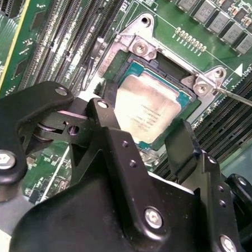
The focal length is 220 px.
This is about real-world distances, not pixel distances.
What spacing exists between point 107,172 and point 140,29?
87mm

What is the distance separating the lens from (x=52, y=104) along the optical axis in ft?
0.304

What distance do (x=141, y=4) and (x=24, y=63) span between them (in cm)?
7.5

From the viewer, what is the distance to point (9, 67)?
11.2cm

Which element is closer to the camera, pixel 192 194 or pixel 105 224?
pixel 105 224

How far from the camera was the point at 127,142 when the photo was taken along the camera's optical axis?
0.284 ft

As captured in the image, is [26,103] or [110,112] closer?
[26,103]

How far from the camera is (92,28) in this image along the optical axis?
12.7cm

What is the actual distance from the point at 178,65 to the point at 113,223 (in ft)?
0.345

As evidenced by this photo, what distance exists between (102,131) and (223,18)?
89 mm

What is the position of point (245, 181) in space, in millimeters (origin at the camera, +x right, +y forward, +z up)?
(63, 115, -29)

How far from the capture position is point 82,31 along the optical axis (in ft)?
0.419

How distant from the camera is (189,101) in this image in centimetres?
14.6

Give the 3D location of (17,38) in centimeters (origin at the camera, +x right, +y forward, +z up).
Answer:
(-5.0, 10.2, 4.0)

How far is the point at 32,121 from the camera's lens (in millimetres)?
82

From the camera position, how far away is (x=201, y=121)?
15.9 centimetres

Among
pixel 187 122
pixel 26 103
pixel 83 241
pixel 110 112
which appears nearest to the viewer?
pixel 83 241
